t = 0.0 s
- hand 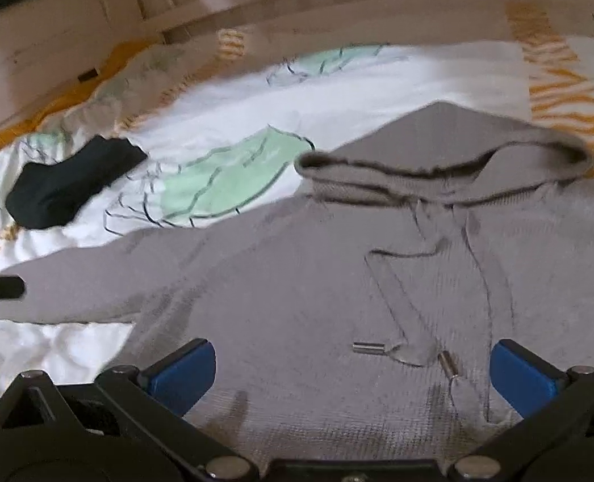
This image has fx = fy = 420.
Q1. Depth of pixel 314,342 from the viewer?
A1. In camera coordinates, pixel 314,342 has a depth of 0.256 m.

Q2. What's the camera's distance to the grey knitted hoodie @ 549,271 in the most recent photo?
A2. The grey knitted hoodie @ 549,271 in the most recent photo lies at roughly 0.239 m from the camera.

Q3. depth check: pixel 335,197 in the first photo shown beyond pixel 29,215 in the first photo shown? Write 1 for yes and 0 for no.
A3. 0

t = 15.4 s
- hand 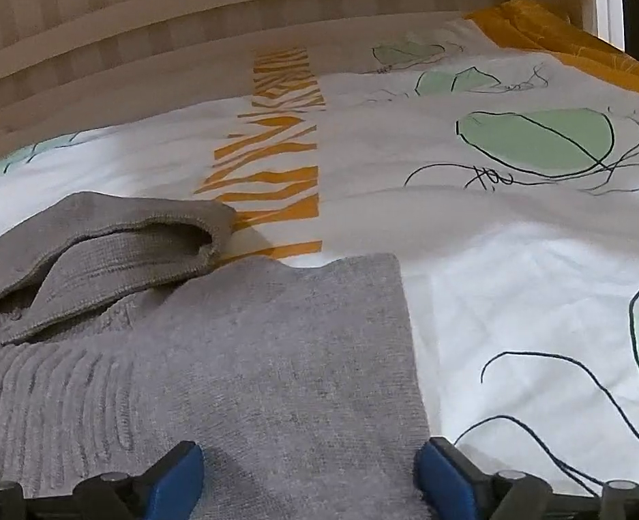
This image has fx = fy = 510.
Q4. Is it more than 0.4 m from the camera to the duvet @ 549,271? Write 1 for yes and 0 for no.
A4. 0

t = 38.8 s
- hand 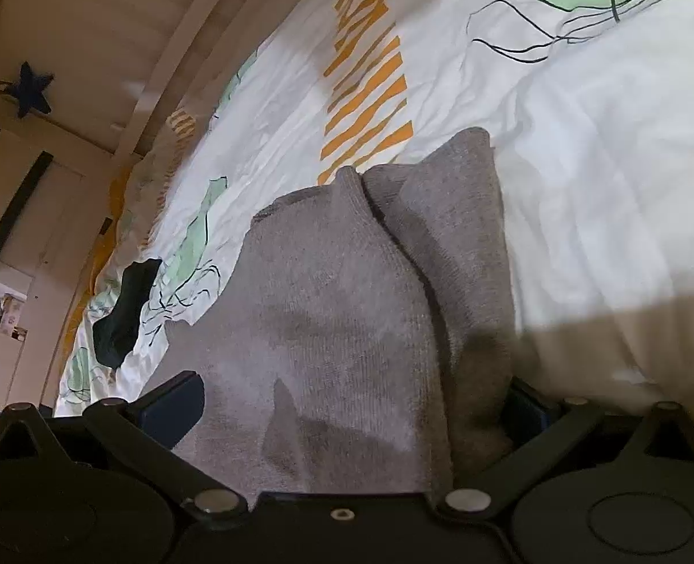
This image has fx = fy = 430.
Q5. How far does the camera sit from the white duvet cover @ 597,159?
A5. From the lens, the white duvet cover @ 597,159 is about 0.115 m away.

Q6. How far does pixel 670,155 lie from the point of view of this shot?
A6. The image puts pixel 670,155 at a depth of 0.090 m.

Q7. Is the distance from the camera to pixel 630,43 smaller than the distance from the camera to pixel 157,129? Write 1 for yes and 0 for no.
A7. 1

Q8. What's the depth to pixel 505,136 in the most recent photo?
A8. Looking through the camera, pixel 505,136 in the most recent photo is about 0.158 m away.

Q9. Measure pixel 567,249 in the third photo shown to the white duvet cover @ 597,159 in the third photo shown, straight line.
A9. Between pixel 567,249 in the third photo shown and the white duvet cover @ 597,159 in the third photo shown, the distance is 0.032 m.

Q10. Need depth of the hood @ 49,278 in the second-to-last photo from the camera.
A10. From the lens, the hood @ 49,278 in the second-to-last photo is about 0.247 m away.

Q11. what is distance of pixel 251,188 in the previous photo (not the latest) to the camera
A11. The distance between the lens and pixel 251,188 in the previous photo (not the latest) is 0.369 m.

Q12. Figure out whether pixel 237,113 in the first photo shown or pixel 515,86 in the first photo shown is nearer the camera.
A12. Looking at pixel 515,86 in the first photo shown and pixel 237,113 in the first photo shown, the camera sits closer to pixel 515,86 in the first photo shown.

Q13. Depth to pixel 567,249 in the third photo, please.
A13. Pixel 567,249 in the third photo is at a depth of 0.116 m.

